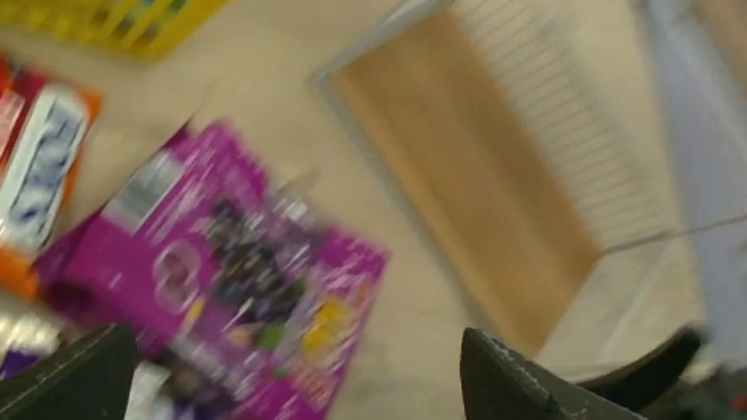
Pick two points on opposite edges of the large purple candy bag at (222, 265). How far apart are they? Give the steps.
Physical size ≈ 15.8 cm
Edges: (112, 199), (357, 346)
Size in the image = √((357 − 112)² + (346 − 199)²) = 286 px
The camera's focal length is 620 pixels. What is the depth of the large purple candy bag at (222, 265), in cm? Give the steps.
Distance from the camera = focal length × physical size / size in the image = 620 × 15.8 / 286 = 34.3 cm
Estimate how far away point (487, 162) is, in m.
0.553
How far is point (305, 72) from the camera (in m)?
0.479
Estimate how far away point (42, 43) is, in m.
0.370
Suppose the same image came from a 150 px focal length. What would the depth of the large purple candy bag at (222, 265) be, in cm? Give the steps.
Distance from the camera = focal length × physical size / size in the image = 150 × 15.8 / 286 = 8.3 cm
